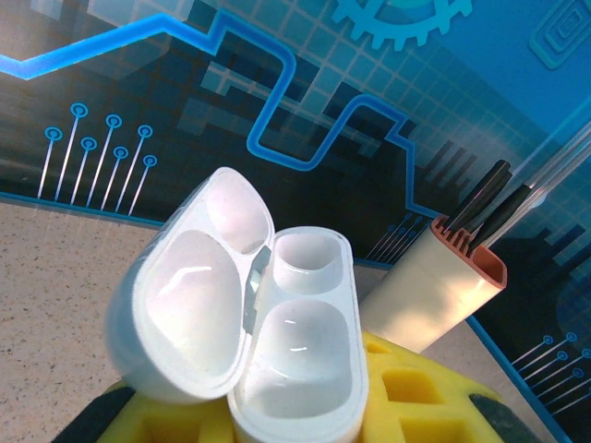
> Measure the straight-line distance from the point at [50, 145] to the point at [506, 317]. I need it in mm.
930
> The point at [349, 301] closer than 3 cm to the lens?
nope
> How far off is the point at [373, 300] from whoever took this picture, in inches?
23.0
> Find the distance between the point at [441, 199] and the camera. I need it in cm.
76.1
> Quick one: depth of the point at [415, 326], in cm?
54.8
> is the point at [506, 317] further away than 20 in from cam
yep
